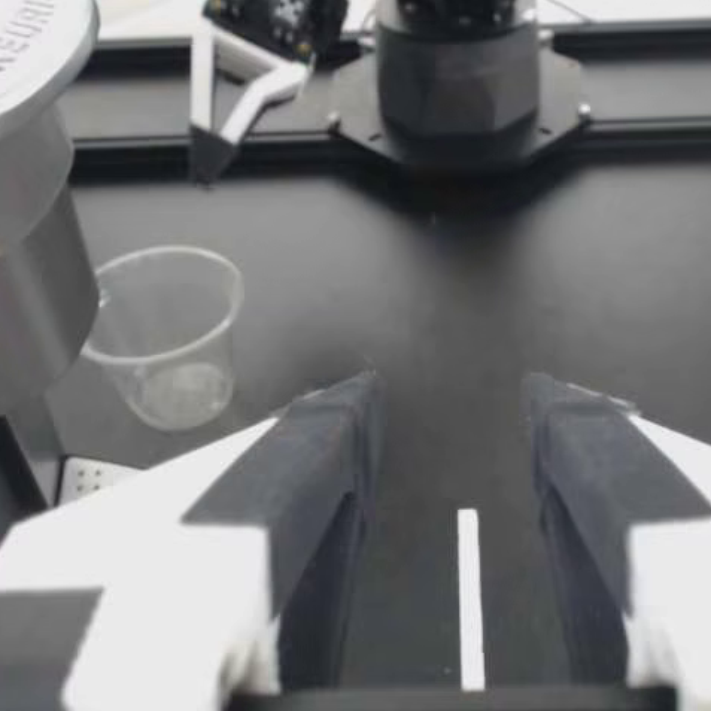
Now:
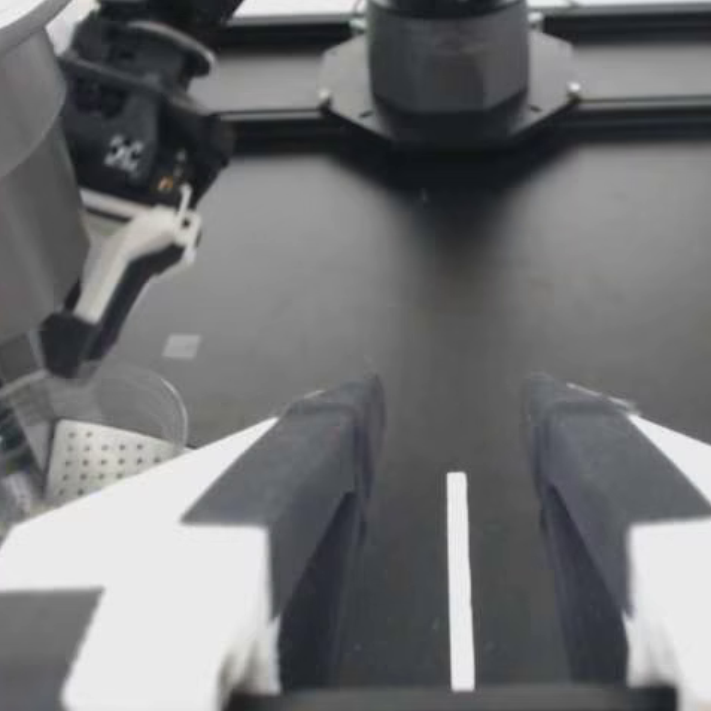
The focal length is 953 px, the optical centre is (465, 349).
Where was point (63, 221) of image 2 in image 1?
[74, 281]
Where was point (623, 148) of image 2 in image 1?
[634, 169]
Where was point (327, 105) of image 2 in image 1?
[335, 127]
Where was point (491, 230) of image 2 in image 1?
[500, 255]
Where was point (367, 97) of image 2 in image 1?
[376, 120]
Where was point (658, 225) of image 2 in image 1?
[668, 250]
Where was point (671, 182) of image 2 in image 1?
[682, 205]
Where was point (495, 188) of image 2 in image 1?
[505, 212]
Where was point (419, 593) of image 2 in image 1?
[429, 634]
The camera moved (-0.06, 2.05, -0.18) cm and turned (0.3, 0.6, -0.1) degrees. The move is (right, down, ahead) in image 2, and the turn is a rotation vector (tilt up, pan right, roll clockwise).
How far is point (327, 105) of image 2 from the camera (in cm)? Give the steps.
Match in image 1: (335, 127)
Lens distortion: small
Without the rotation = (335, 127) rotated by (-0.3, -0.6, 0.1) degrees = (325, 132)
Disparity in y = 132 - 105 = 27 px
Pixels from centre = 132 - 349 = -217 px
Depth = (focal length · move down - pixels from centre · move ahead) / disparity = (953 · 2.05 - (-217) · (-0.18)) / 27 = (1953.65 - 39.06) / 27 = 1914.59 / 27 = 70.9 cm
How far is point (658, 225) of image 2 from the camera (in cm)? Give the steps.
Match in image 1: (668, 250)
Lens distortion: small
Without the rotation = (668, 250) rotated by (-0.3, -0.6, 0.1) degrees = (658, 256)
Disparity in y = 256 - 225 = 31 px
Pixels from centre = 256 - 349 = -93 px
Depth = (focal length · move down - pixels from centre · move ahead) / disparity = (953 · 2.05 - (-93) · (-0.18)) / 31 = (1953.65 - 16.74) / 31 = 1936.91 / 31 = 62.5 cm
